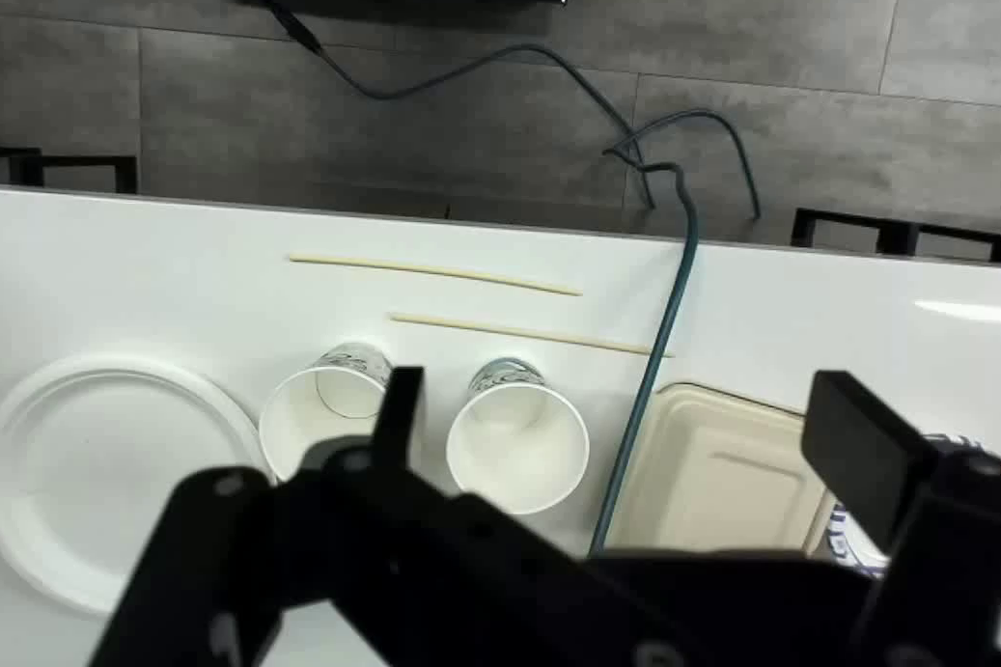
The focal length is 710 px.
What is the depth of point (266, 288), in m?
0.53
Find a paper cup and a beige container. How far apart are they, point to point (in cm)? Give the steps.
Paper cup: at (322, 407), depth ≈ 55.0 cm
Beige container: at (721, 489), depth ≈ 49.3 cm
Difference in the image plane ≈ 29.4 cm
Depth difference = 55.0 - 49.3 = 5.7 cm
Straight-line distance = √(difference in the image plane² + depth difference²) = √(29.4² + 5.7²) = 29.9 cm
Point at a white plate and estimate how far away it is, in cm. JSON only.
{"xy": [112, 424], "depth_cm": 54.7}
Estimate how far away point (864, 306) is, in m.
0.54
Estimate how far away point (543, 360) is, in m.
0.55
